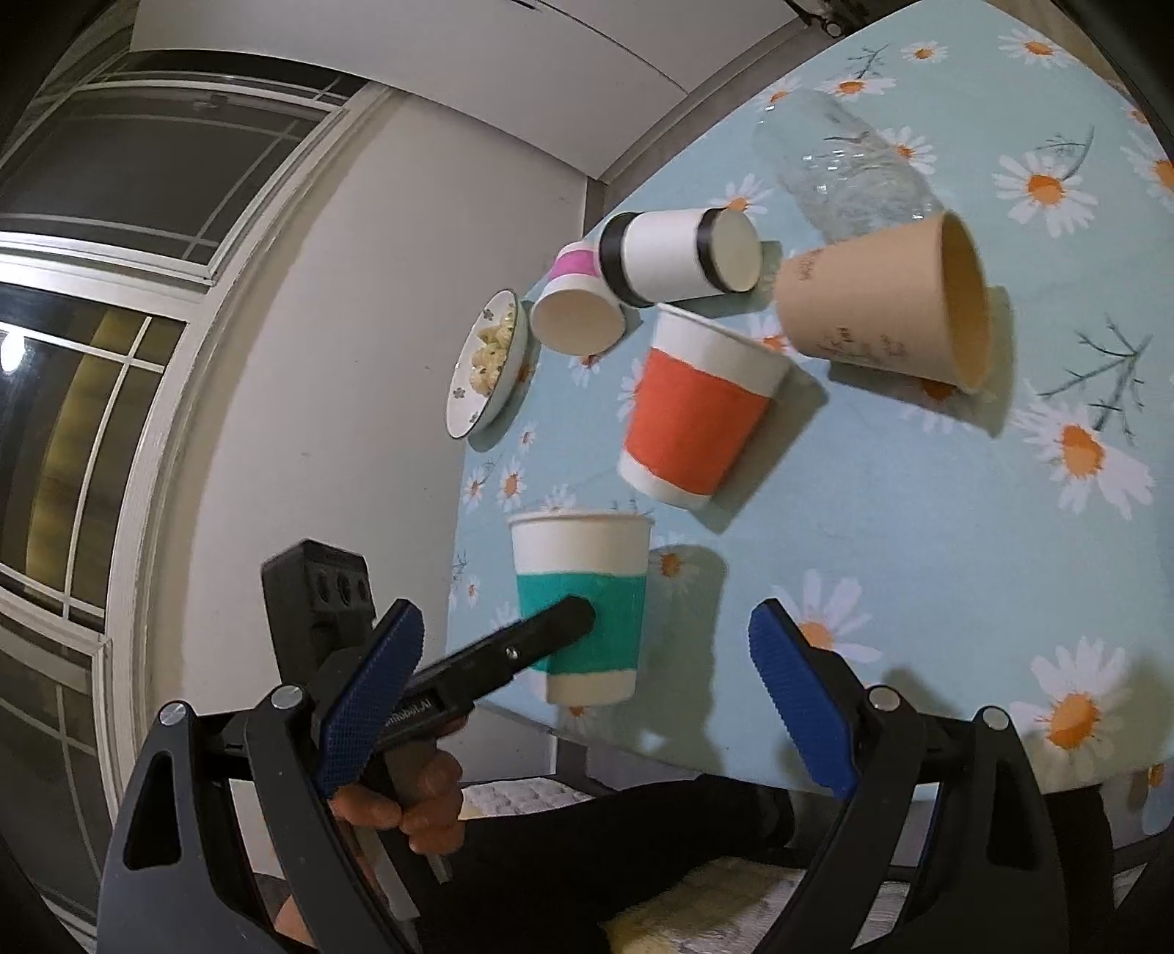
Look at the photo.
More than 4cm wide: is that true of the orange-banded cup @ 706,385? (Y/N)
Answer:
Y
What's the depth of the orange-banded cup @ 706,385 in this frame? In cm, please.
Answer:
Roughly 19.4cm.
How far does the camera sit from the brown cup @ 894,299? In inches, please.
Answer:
The depth is 4.7in.
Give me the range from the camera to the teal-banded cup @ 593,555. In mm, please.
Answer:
That's 200mm.
